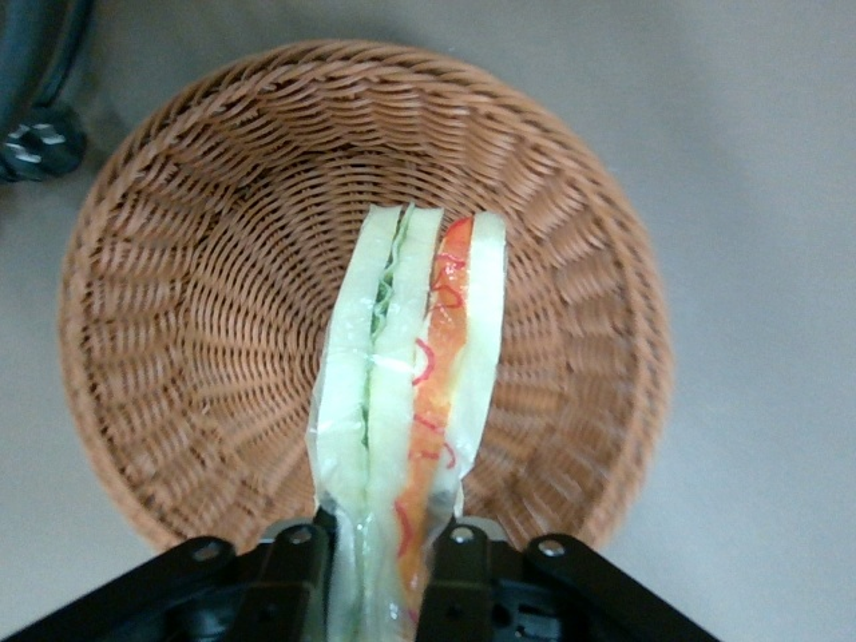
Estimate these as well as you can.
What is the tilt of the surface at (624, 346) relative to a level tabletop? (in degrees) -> 62 degrees.
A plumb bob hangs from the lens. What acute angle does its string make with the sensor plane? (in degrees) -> 78 degrees.
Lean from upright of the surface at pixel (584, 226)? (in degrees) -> 31 degrees.
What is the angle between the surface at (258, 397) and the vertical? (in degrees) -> 89 degrees.
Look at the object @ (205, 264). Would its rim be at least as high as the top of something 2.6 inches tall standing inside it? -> No.
